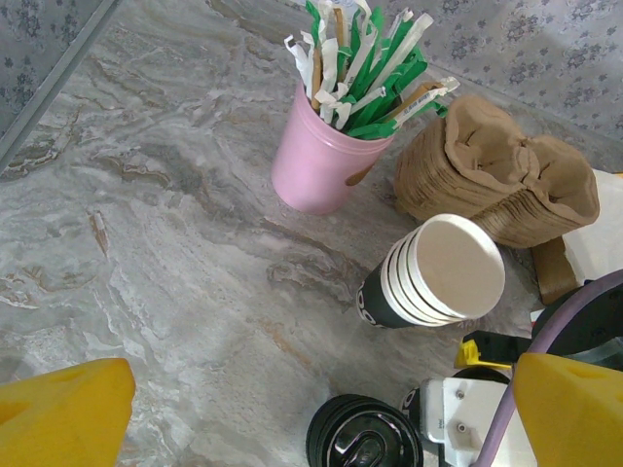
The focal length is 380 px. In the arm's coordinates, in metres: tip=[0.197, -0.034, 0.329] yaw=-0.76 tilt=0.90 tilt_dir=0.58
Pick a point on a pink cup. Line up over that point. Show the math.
Pink cup: at (321, 162)
Spot straight below the gripper: (230, 397)
Offset right in the picture ≈ 0.062 m
Offset up in the picture ≈ 0.213 m
Picture right, in the arm's axes = (cos(yaw), sin(yaw)) = (cos(-0.76), sin(-0.76)) = (0.725, -0.689)
Picture up, in the arm's axes = (-sin(yaw), cos(yaw)) = (0.689, 0.725)
Move = offset right × picture right + offset up × picture up = 0.062 × (0.725, -0.689) + 0.213 × (0.689, 0.725) = (0.192, 0.112) m
Target = tip + move = (0.197, -0.034) + (0.192, 0.112) = (0.389, 0.078) m
Length of the move = √(0.192² + 0.112²) = 0.222 m
Already lined up (within 0.02 m)? 0.222 ≥ 0.02, so no
